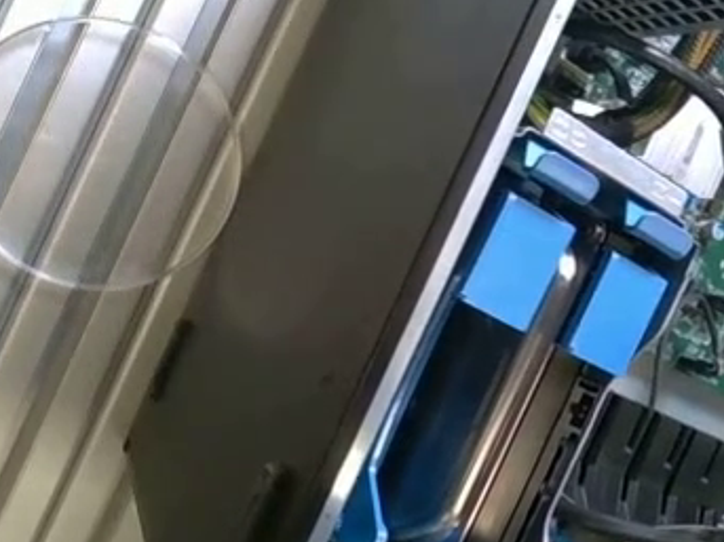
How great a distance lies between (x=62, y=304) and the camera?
30.9cm

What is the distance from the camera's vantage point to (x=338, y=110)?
249 millimetres

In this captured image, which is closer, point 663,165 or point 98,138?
point 98,138

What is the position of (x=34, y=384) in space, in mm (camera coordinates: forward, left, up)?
(310, 116, -41)

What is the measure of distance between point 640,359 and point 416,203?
9.83 inches

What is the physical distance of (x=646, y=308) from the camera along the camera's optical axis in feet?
0.642

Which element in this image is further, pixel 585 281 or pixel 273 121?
pixel 273 121

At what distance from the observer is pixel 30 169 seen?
0.299 meters

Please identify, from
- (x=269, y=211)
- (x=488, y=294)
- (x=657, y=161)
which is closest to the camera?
(x=488, y=294)

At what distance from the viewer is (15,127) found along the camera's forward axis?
29.6 centimetres

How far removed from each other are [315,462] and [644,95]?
0.172m

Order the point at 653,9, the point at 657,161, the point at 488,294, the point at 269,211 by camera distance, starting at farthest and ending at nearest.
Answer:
1. the point at 657,161
2. the point at 269,211
3. the point at 653,9
4. the point at 488,294

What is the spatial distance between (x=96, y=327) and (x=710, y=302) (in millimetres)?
266

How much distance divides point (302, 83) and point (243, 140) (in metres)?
0.035

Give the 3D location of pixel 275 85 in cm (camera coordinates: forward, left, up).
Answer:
(32.0, 3.2, 6.9)

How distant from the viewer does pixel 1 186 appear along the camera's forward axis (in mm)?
297

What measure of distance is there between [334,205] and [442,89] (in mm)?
47

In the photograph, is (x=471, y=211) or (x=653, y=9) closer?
(x=471, y=211)

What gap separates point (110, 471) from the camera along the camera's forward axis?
0.323 metres

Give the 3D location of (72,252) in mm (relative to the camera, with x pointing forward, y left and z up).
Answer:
(307, 101, 6)

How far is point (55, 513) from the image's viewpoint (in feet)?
1.046

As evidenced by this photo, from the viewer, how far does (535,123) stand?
182mm

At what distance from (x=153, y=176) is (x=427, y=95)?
0.151 metres
